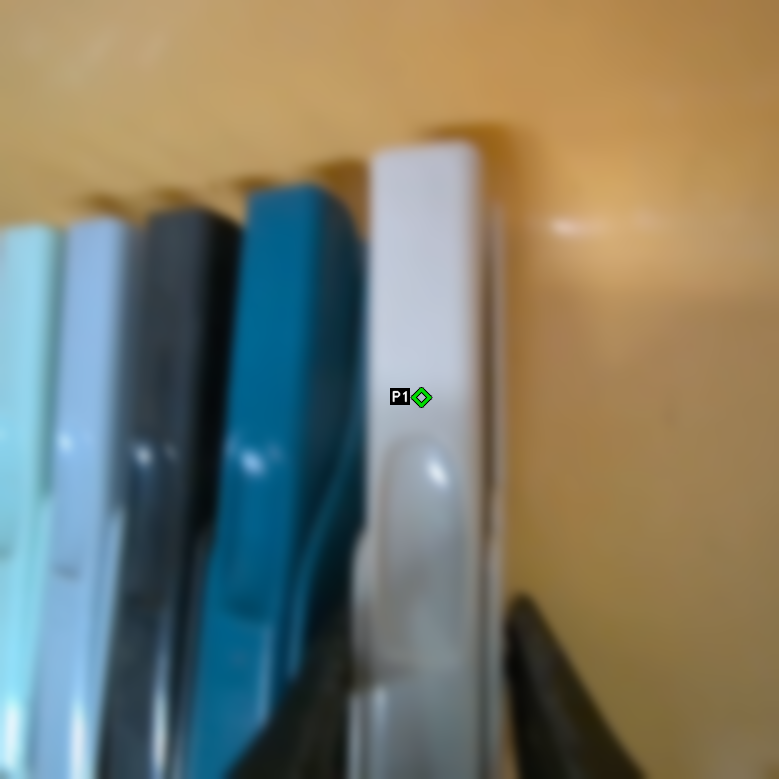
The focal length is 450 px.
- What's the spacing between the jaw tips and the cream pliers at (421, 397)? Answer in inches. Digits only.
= 2.0
